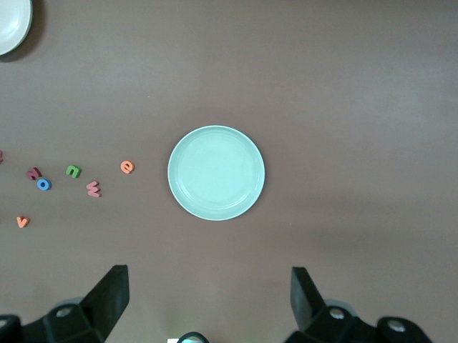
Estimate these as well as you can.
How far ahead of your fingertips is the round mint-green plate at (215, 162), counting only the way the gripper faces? 42.5 centimeters
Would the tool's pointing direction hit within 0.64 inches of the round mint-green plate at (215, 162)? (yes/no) no
